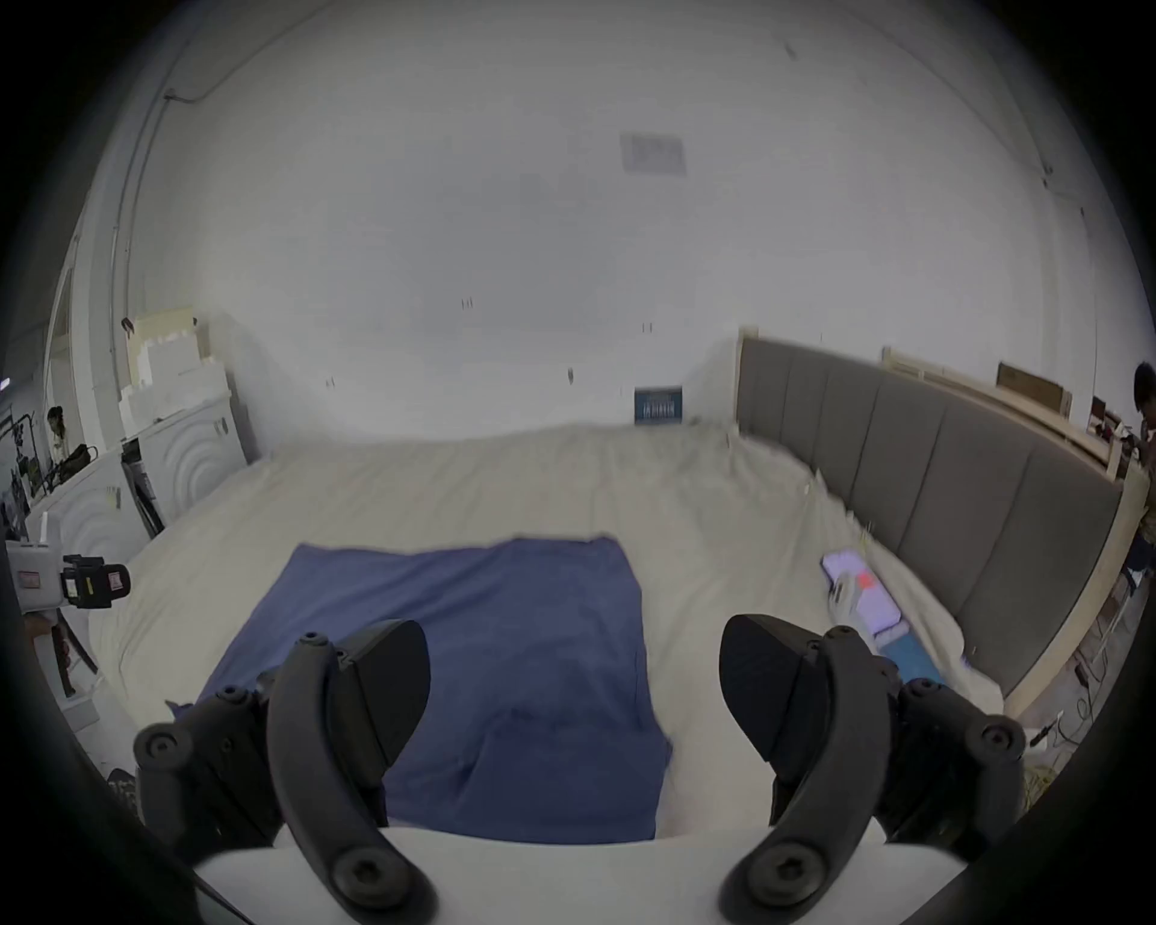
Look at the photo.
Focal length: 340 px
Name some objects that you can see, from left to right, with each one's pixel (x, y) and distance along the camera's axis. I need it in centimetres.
1. blue cloth: [538, 724]; 29.0 cm
2. dark blue box: [665, 405]; 121.4 cm

